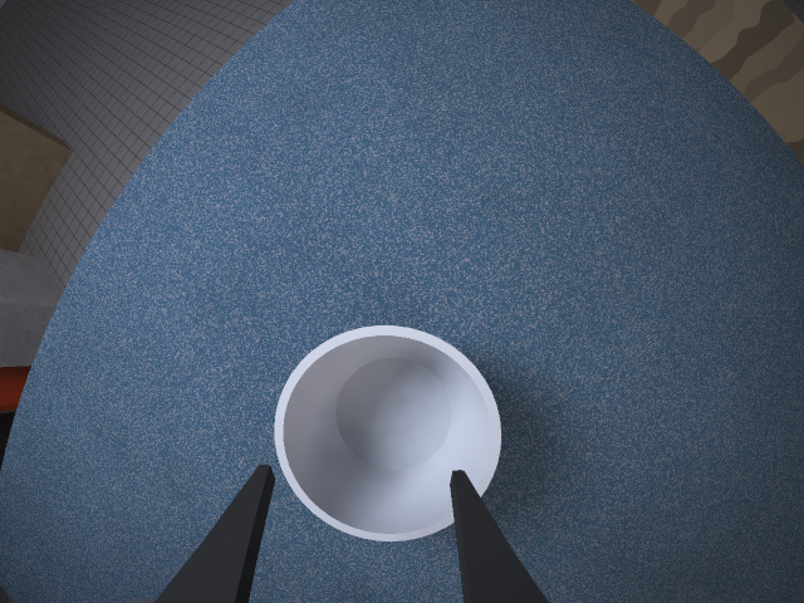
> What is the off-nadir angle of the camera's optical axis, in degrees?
about 5 degrees
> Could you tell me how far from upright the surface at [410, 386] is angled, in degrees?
about 90 degrees
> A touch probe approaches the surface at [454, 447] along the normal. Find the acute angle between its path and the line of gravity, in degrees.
about 68 degrees
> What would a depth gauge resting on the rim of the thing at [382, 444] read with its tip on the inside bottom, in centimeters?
about 6 centimeters
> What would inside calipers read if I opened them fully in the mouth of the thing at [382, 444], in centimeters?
about 10 centimeters
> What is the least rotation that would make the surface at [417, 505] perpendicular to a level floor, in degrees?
about 10 degrees
